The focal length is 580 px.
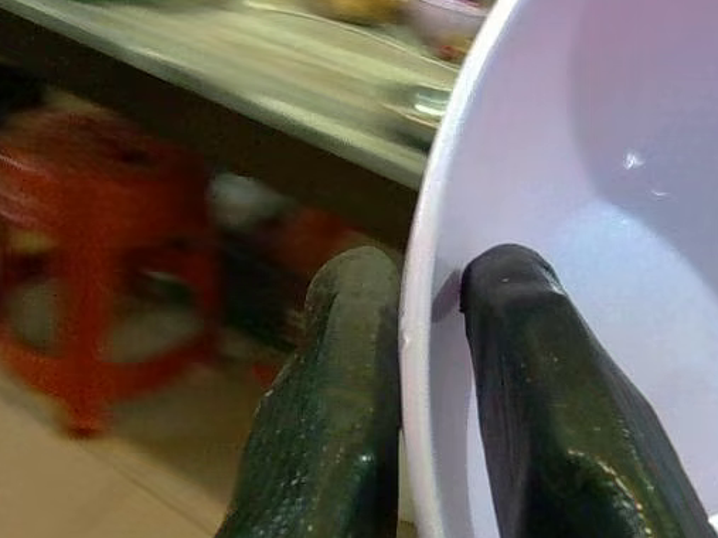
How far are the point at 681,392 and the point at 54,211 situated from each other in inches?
34.37

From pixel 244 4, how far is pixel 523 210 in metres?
0.814

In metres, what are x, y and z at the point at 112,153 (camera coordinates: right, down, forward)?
(-0.368, -0.173, 0.864)

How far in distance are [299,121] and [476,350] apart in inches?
16.13

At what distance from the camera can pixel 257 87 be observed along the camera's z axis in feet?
1.604

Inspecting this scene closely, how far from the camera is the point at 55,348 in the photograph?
0.958 meters

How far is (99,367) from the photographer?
2.955ft

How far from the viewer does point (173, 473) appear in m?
0.951

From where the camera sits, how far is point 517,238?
99 millimetres

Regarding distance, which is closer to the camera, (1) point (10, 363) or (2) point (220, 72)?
(2) point (220, 72)

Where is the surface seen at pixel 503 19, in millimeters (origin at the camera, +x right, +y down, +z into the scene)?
(18, -31, 68)

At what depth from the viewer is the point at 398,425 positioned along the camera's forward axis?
63 millimetres

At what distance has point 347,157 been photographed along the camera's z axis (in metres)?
0.456

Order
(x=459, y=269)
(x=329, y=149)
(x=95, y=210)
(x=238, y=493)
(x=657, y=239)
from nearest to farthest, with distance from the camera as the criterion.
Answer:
(x=238, y=493)
(x=459, y=269)
(x=657, y=239)
(x=329, y=149)
(x=95, y=210)

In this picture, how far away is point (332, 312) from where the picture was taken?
0.238 feet

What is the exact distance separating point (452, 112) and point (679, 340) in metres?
0.073

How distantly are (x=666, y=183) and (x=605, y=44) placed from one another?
0.033 meters

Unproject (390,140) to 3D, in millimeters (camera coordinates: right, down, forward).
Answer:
(25, -102, 452)

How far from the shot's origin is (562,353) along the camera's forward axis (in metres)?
0.064

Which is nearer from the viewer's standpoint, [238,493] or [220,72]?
[238,493]

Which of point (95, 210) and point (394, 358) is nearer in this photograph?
point (394, 358)

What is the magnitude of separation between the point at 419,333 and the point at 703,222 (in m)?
0.077

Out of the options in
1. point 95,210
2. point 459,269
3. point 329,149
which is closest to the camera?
point 459,269
